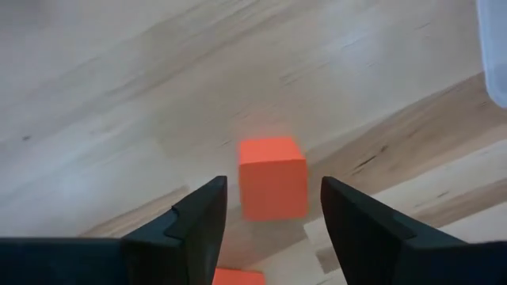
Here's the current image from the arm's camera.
Edge to edge, how wide is the orange-red block? -> The physical width of the orange-red block comes out to 2.9 cm.
Depth to the orange-red block, please. -> The orange-red block lies at roughly 11.2 cm from the camera.
